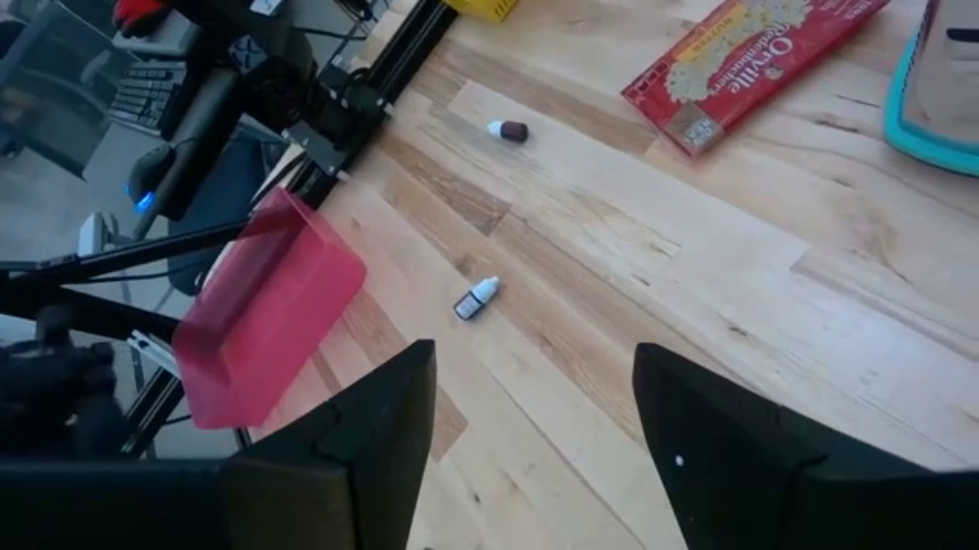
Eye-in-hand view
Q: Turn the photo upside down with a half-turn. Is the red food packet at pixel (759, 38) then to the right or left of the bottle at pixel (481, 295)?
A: Left
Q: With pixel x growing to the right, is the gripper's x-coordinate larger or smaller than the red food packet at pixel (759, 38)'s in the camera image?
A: Smaller
